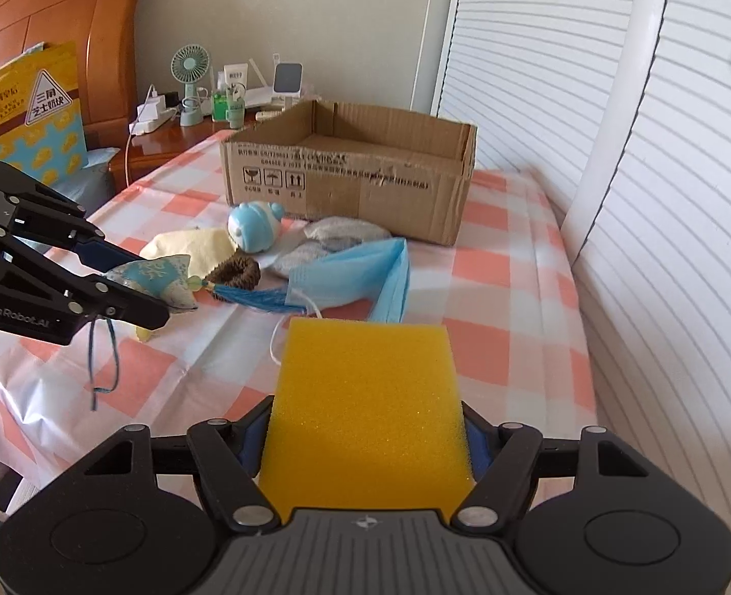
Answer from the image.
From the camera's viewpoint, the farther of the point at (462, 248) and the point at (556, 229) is the point at (556, 229).
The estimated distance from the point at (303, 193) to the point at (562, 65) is 45.3 cm.
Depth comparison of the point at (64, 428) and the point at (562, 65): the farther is the point at (562, 65).
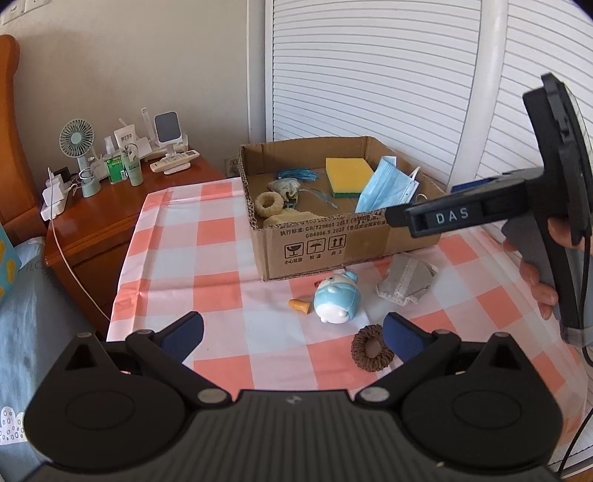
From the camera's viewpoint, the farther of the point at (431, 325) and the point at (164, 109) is the point at (164, 109).
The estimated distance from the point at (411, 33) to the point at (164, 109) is 75.6 cm.
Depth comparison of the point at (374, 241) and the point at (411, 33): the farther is the point at (411, 33).
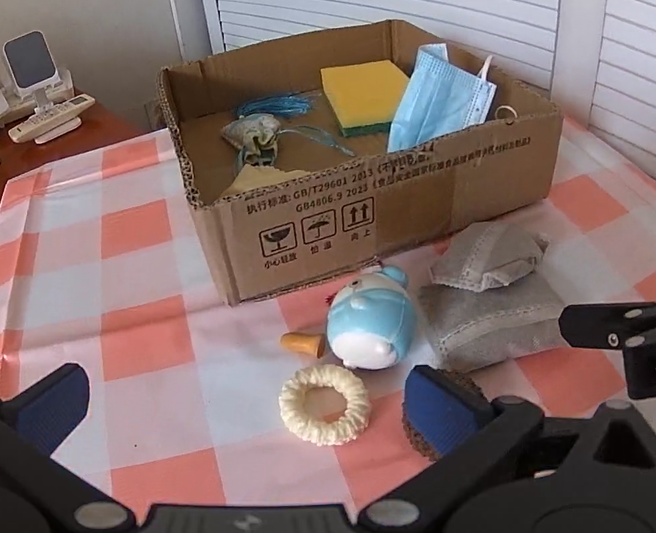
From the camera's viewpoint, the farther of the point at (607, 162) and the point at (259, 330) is the point at (607, 162).
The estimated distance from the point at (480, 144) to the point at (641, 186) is 19.0 cm.
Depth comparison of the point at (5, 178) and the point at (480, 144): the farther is the point at (5, 178).
